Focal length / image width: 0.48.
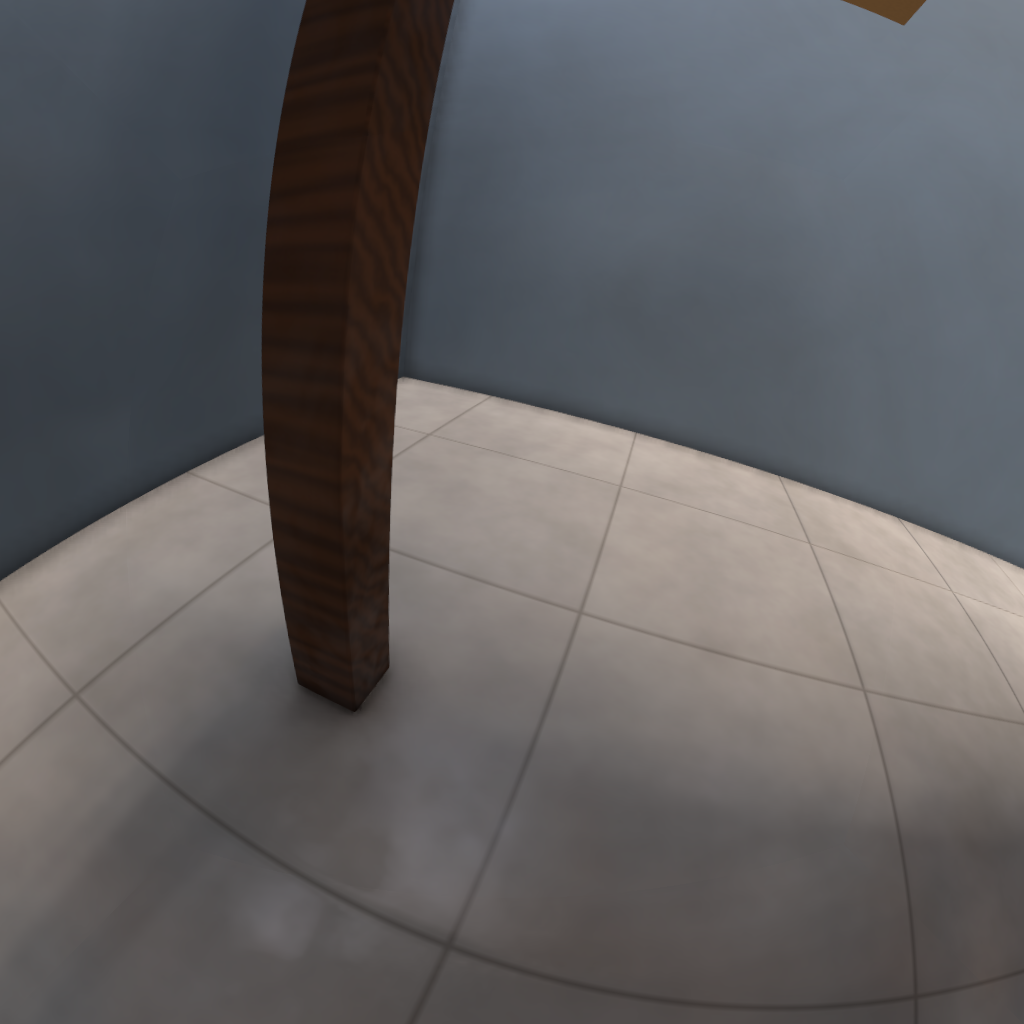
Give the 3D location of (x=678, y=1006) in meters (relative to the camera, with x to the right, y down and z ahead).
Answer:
(0.085, 0.252, 0.148)

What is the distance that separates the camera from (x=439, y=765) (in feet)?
0.908

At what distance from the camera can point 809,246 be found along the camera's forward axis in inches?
26.32

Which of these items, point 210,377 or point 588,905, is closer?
point 588,905

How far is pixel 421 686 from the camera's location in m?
0.331

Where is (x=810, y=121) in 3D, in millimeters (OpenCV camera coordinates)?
(528, -691, 558)

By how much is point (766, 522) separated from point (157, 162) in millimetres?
909

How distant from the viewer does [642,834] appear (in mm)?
247

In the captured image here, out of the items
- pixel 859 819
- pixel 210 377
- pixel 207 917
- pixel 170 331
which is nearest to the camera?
pixel 207 917

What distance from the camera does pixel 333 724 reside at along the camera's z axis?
0.288 m

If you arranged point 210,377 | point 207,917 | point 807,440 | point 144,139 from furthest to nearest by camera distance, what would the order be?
point 807,440, point 210,377, point 144,139, point 207,917

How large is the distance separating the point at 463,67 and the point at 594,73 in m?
0.265

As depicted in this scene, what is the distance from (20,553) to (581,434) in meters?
0.844

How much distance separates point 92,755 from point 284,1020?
20.3cm

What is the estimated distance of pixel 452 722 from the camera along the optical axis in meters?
0.308

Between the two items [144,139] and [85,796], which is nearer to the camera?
[85,796]

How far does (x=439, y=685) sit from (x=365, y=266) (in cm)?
27.4

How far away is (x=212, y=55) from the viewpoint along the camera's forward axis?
11.88 inches

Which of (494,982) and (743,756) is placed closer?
(494,982)

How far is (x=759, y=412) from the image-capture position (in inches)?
32.68

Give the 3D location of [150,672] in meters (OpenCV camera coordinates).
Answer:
(-0.266, 0.118, 0.280)

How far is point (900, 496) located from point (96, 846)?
1227 millimetres

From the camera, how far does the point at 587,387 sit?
92.0 centimetres
